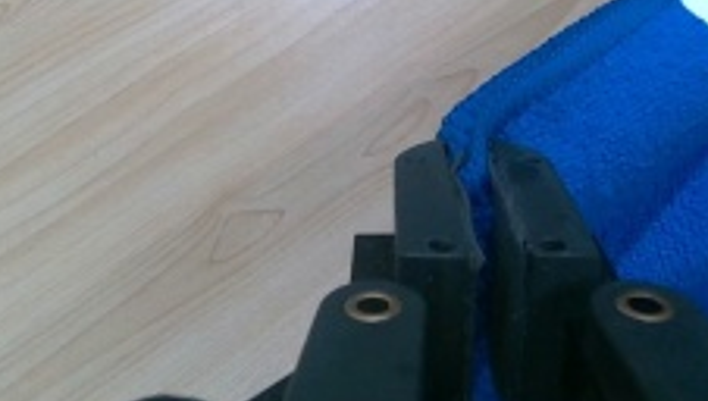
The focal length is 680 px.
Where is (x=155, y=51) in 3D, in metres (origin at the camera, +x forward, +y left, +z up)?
(0.294, 0.085, 0.064)

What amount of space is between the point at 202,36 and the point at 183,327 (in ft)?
0.43

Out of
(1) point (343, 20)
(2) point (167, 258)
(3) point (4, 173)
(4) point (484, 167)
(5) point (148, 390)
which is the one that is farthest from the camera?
(1) point (343, 20)

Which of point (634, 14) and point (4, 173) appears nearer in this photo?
point (634, 14)

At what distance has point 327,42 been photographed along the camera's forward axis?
29.1 cm

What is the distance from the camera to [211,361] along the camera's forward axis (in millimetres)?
225

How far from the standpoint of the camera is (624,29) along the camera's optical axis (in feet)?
0.38

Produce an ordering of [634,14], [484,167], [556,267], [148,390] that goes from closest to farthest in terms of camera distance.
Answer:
[556,267], [484,167], [634,14], [148,390]

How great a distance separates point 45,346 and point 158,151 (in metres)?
0.08

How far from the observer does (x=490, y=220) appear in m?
0.09

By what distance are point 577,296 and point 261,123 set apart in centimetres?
21.2

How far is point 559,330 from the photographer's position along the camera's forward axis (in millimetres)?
73

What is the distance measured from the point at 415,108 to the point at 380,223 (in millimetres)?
54

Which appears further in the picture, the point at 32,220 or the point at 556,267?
the point at 32,220

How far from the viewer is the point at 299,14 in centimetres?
30.1

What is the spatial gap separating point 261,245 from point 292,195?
2.3 centimetres

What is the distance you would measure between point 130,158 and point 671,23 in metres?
0.21

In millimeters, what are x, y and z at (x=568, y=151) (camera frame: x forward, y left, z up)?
(100, -32, 7)

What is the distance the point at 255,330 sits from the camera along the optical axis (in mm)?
229

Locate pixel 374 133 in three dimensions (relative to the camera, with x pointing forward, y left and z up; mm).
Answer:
(266, -8, 27)

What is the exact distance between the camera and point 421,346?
6.3 cm

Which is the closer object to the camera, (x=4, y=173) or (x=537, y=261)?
(x=537, y=261)

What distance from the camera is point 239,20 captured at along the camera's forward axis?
301 millimetres
